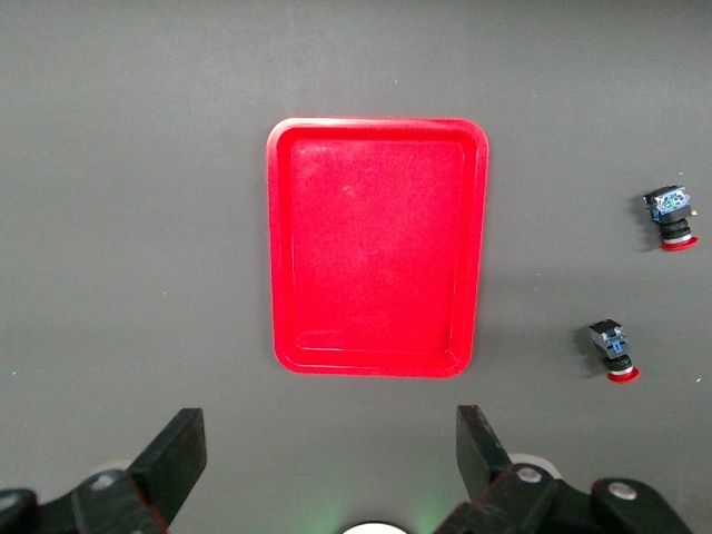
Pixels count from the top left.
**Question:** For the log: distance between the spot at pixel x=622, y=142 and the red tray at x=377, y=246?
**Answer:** approx 0.326 meters

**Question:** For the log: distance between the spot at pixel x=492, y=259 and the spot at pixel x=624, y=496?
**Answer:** approx 0.491 meters

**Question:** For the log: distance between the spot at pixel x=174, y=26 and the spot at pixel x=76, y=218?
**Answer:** approx 0.283 meters

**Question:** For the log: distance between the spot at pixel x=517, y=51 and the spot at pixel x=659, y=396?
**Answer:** approx 0.506 meters

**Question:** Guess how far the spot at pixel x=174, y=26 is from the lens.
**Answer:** It's roughly 0.515 meters from the lens.

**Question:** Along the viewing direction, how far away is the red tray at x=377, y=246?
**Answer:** About 0.568 meters from the camera.

